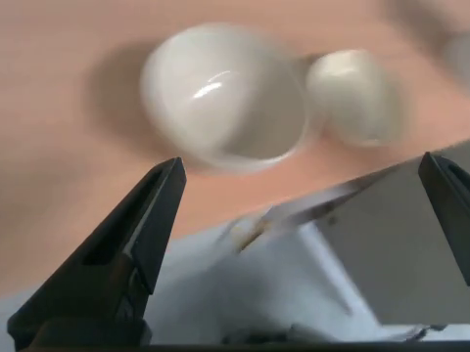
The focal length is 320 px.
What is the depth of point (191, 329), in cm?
91.5
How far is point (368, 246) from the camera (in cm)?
89.2
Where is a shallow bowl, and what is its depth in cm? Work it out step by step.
Pixel: (356, 83)
Endpoints: (334, 52), (380, 145)
Size in the image = sqrt((380 - 334)^2 + (145 - 52)^2) = 104 px
Actual size: about 13.7 cm
Distance from the camera = focal length * actual size / size in the image = 320 * 13.7 / 104 = 42.2 cm
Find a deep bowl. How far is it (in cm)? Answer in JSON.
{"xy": [224, 95], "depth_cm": 33.0}
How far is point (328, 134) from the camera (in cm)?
36.7
